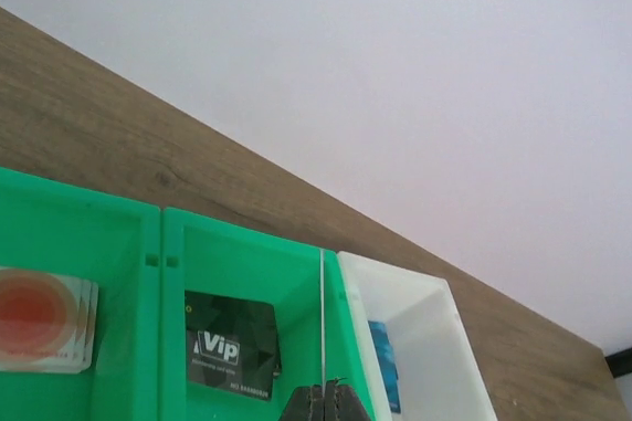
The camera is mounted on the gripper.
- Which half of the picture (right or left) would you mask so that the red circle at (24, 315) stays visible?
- right
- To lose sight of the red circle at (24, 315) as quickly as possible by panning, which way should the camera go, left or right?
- right
